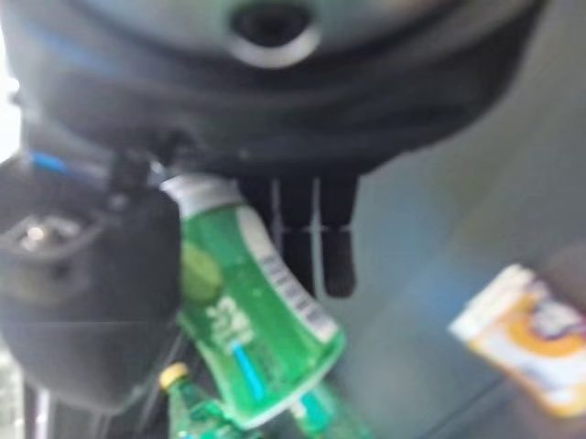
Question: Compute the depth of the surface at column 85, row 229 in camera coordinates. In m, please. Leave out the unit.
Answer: 0.056

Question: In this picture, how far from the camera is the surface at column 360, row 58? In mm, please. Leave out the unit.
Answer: 48

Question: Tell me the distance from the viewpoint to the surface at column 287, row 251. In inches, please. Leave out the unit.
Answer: 4.6

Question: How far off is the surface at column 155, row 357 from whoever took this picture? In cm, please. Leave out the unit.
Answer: 7.3

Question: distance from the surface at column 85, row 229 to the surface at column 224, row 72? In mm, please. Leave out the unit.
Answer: 41

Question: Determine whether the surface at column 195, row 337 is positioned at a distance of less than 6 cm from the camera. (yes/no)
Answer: no

